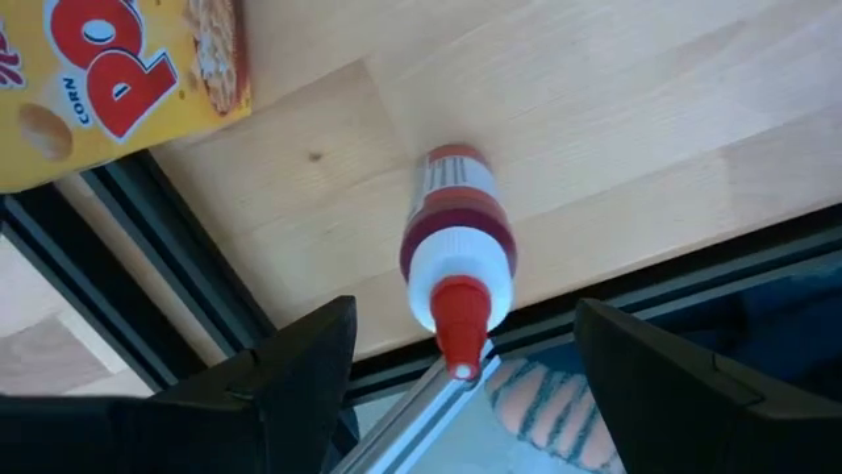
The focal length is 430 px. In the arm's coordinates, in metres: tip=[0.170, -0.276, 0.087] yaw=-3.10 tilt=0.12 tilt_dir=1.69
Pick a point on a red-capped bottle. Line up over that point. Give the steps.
Red-capped bottle: at (453, 258)
Where the gripper would land: (464, 315)
Offset right in the picture ≈ -0.003 m
Offset up in the picture ≈ 0.017 m
Picture right, in the arm's axes = (cos(yaw), sin(yaw)) = (cos(-3.10), sin(-3.10)) = (-0.999, -0.042)
Picture up, in the arm's axes = (-sin(yaw), cos(yaw)) = (0.042, -0.999)
Move = offset right · picture right + offset up · picture up = -0.003 · (-0.999, -0.042) + 0.017 · (0.042, -0.999) = (0.004, -0.017) m
Target = tip + move = (0.170, -0.276) + (0.004, -0.017) = (0.174, -0.293) m
Distance to move = √(0.004² + (-0.017)²) = 0.017 m
Lined up before the move (within 0.02 m)? 0.017 < 0.02, so yes
